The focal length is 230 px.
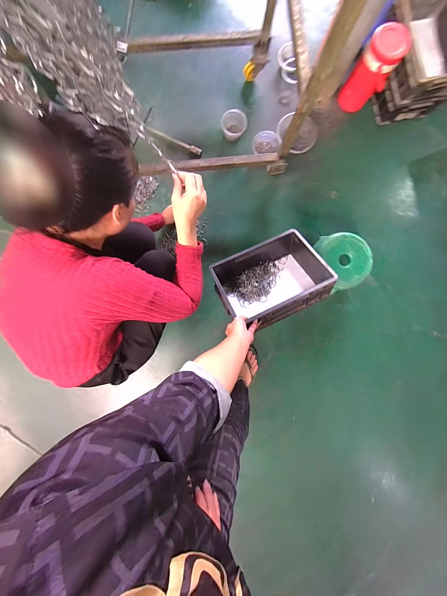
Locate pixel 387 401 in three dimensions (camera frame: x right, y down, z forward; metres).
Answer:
(0.778, 0.490, 1.087)

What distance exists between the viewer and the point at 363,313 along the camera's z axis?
3.415 feet

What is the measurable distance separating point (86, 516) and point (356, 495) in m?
1.480

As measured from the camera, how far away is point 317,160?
3.207 ft

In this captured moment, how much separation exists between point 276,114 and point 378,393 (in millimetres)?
1386

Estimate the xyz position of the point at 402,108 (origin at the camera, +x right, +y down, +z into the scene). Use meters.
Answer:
(0.752, -0.798, 0.929)

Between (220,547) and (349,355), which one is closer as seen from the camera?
(220,547)

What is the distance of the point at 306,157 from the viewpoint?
970 millimetres

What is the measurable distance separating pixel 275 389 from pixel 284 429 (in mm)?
200

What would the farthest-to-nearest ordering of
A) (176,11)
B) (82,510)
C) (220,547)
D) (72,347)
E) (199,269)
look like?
(176,11), (199,269), (72,347), (220,547), (82,510)

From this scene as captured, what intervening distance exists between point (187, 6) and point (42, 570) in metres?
1.699

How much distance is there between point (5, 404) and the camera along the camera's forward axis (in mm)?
1002

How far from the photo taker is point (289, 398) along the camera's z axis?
1057 millimetres

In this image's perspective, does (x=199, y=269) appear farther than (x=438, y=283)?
No

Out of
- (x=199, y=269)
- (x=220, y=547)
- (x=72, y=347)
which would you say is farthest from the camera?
(x=199, y=269)

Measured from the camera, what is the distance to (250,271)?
85.6 cm

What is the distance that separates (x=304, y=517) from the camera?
112.1 centimetres

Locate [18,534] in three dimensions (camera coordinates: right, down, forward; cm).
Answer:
(-11.0, 12.6, 12.7)

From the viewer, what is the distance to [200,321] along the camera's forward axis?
101.8 cm

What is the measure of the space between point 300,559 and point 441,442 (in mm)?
931

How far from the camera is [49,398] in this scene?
3.309ft

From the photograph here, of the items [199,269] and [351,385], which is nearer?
[199,269]

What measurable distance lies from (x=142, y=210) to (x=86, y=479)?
102.9 cm
